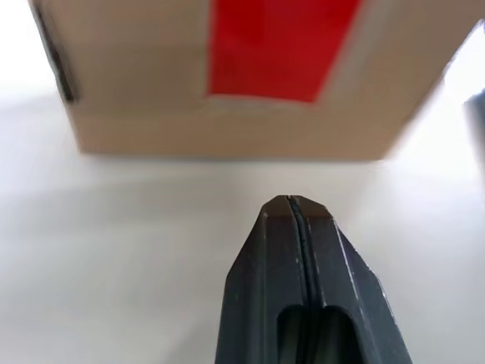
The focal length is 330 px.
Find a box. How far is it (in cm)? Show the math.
Location: (197, 93)
Edges: (54, 72), (441, 72)
Apparent size = 441 - 54 = 387 px
Physical size ~ 13.9 cm
Depth = focal length * physical size / apparent size = 330 * 13.9 / 387 = 11.9 cm
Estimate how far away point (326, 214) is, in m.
0.08
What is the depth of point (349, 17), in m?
0.10
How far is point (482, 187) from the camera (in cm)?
18.7
